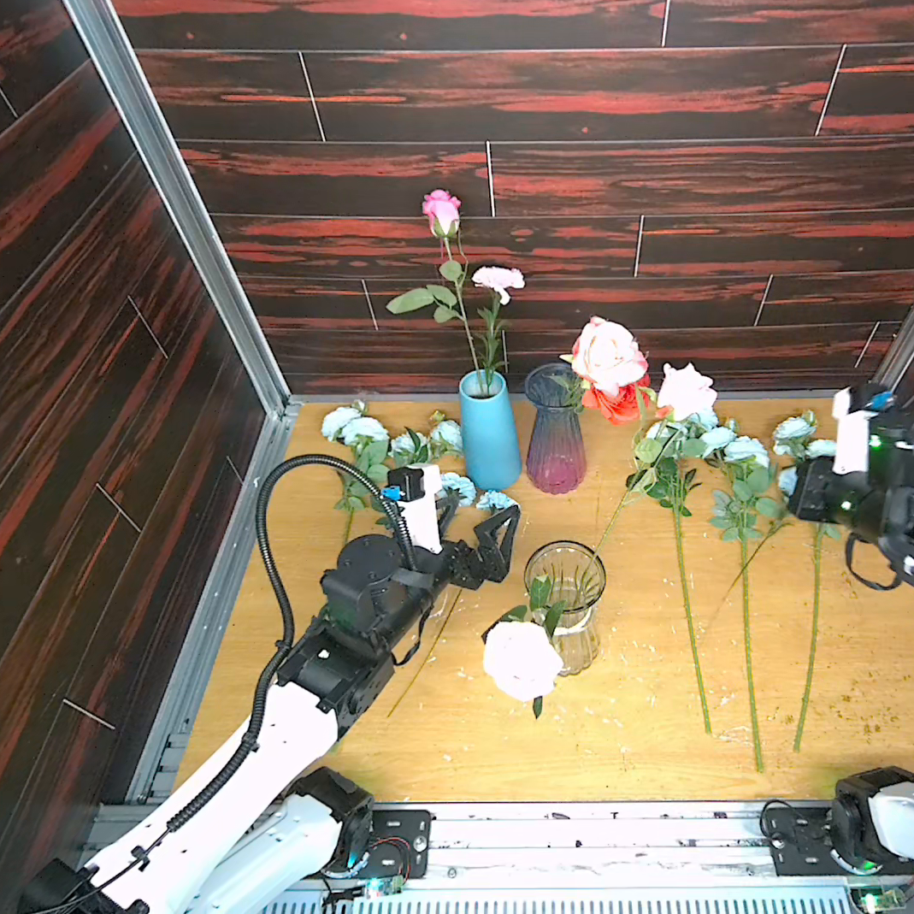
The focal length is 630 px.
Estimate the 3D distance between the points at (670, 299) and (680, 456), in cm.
27.0
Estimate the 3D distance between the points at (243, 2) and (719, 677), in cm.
105.3
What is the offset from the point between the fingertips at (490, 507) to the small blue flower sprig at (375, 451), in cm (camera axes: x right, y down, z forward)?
-23.1, -7.1, 34.7
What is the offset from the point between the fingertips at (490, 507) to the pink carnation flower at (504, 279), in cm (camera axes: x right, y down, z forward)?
0.5, -31.6, 15.8
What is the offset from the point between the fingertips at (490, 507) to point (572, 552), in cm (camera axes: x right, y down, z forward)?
9.9, 5.9, 3.5
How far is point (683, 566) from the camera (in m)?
0.99
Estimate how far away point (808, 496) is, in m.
0.64
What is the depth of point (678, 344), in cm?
113.8
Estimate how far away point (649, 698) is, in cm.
86.2
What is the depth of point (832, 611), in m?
0.95
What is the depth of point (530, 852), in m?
0.76
